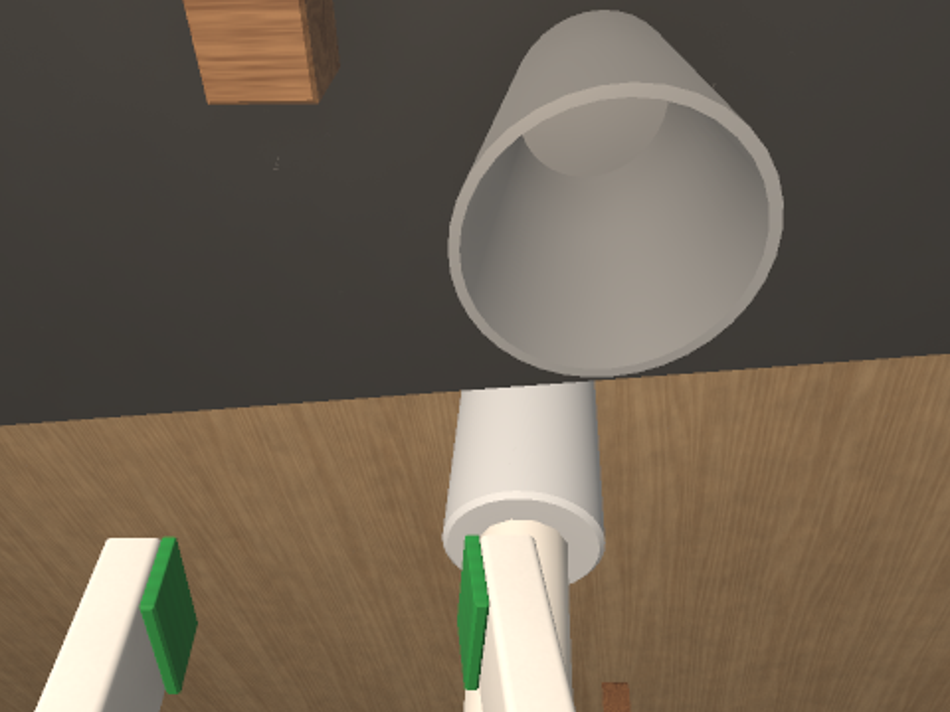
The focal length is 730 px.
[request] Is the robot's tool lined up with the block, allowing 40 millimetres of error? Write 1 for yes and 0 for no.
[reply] 0
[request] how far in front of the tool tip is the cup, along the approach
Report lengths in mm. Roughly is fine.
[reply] 166
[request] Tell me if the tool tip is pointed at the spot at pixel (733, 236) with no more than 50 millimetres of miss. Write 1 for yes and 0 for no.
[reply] 0
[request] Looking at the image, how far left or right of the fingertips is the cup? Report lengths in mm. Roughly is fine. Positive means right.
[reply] 91
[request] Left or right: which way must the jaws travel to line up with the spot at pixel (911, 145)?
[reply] right
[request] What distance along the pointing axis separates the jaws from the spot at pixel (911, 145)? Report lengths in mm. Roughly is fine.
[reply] 172
